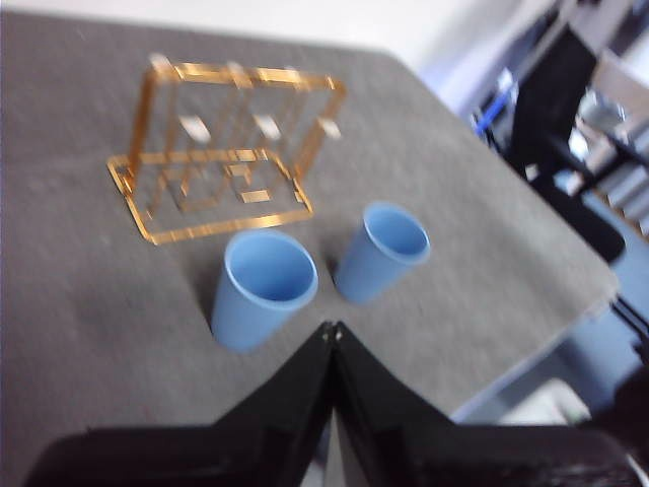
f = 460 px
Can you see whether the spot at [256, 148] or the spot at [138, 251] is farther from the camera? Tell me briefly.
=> Looks like the spot at [256, 148].
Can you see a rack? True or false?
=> true
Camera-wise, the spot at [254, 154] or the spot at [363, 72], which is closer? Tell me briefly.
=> I'd say the spot at [254, 154].
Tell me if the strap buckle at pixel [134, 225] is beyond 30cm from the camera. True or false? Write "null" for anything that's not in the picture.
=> null
